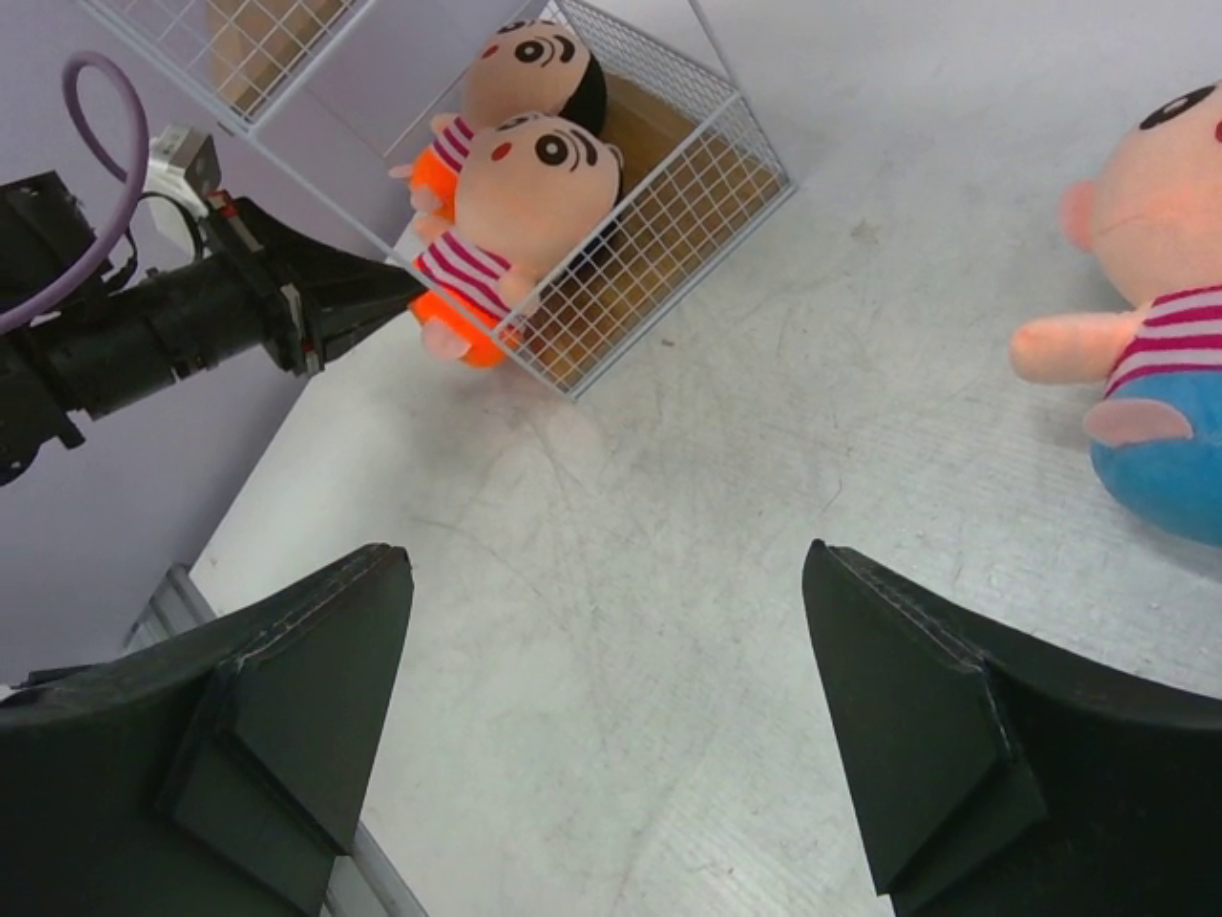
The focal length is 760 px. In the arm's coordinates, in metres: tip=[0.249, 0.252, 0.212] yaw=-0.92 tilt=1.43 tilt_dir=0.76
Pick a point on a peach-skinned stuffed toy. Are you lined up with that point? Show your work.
Peach-skinned stuffed toy: pixel (541, 180)
Going straight down, the gripper lands at: (906, 721)
Error right in the picture ≈ -0.123 m
Error up in the picture ≈ 0.301 m
Picture right, in the arm's axes = (cos(yaw), sin(yaw)) = (cos(-0.92), sin(-0.92)) = (0.606, -0.796)
Picture up, in the arm's axes = (-sin(yaw), cos(yaw)) = (0.796, 0.606)
Move = error right × picture right + error up × picture up = -0.123 × (0.606, -0.796) + 0.301 × (0.796, 0.606) = (0.165, 0.280) m
Target = tip + move = (0.249, 0.252) + (0.165, 0.280) = (0.414, 0.532) m
Distance to move = √(0.165² + 0.280²) = 0.325 m
Lined up (within 0.02 m)? 0.325 ≥ 0.02, so no
